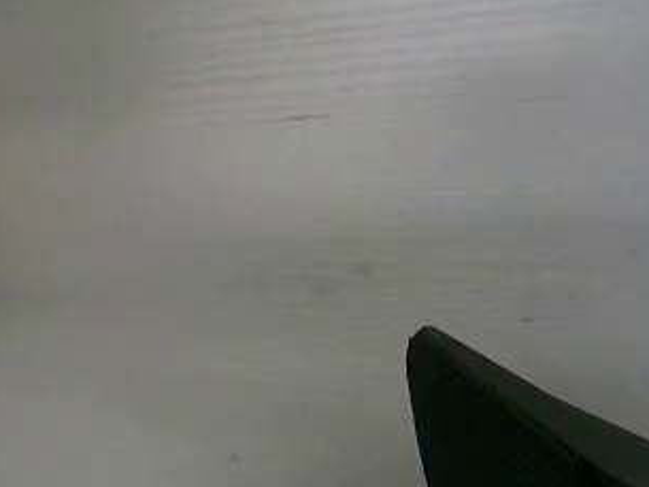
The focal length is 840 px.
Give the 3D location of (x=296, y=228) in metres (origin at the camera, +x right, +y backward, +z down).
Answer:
(-0.009, -0.264, -0.005)

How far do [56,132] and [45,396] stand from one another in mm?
95

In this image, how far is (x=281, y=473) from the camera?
11.04 inches

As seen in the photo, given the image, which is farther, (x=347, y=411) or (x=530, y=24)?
(x=347, y=411)

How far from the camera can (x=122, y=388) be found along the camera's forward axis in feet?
0.934

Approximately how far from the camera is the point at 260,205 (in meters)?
0.265

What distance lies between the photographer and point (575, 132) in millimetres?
246

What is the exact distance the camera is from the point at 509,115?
0.248 meters

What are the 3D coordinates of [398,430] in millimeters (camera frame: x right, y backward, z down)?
(23, -271, 59)

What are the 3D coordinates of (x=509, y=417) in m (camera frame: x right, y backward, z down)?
(0.022, -0.104, 0.021)

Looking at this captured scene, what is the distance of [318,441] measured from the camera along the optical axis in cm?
27.6

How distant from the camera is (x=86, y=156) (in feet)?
0.890

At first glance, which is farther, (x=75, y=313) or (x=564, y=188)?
(x=75, y=313)

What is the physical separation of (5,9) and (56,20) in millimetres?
19

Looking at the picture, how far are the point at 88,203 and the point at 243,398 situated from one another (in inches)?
3.31

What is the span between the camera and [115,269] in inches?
10.90

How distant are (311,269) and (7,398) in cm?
12.5

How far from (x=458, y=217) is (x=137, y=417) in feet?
0.421

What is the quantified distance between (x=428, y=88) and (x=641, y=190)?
65 mm

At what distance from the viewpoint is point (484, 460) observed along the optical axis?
4.44 inches
